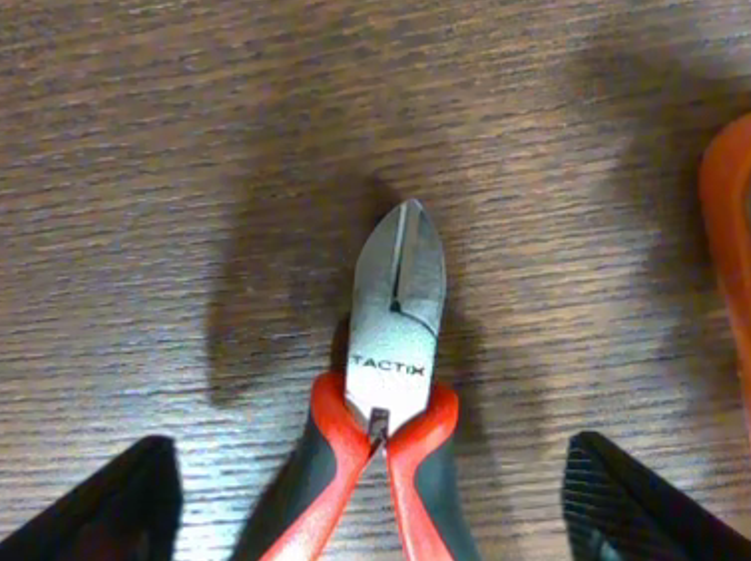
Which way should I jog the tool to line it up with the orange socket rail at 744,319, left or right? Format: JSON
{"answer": "right"}
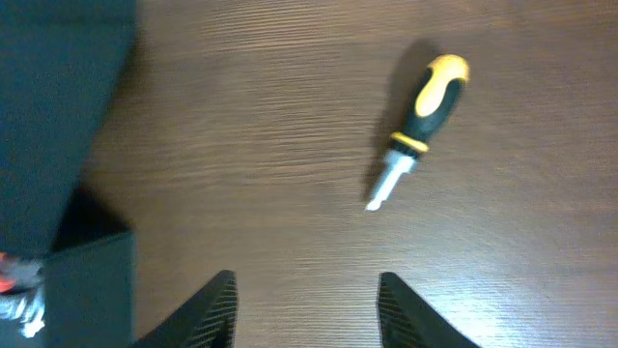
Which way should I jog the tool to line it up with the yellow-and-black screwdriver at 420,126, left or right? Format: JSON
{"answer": "right"}
